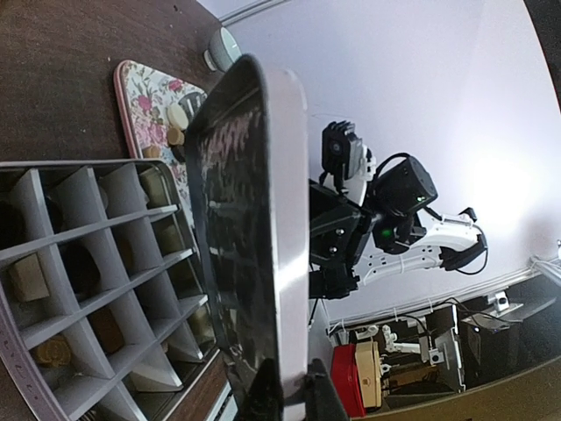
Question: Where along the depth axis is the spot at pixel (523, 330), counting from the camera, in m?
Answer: Approximately 3.051 m

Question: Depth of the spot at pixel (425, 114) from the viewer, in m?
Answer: Approximately 0.728 m

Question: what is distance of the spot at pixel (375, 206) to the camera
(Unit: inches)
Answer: Approximately 13.9 in

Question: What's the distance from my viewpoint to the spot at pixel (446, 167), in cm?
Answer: Approximately 74.8 cm

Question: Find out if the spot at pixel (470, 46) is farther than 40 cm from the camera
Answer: Yes

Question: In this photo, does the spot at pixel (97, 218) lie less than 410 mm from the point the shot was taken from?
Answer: Yes

